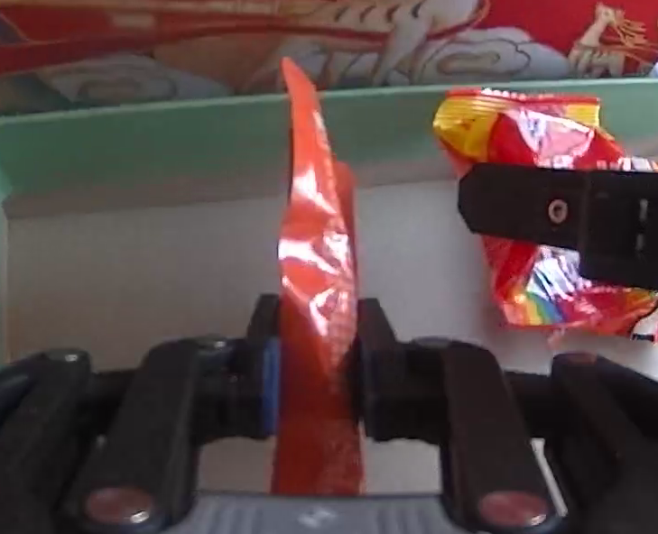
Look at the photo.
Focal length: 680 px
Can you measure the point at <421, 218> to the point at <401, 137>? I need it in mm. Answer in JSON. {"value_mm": 37}
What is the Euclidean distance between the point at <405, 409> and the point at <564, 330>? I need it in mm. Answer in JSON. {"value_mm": 164}
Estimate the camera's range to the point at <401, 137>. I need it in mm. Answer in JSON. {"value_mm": 239}
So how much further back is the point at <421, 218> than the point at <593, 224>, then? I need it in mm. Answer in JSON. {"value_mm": 149}
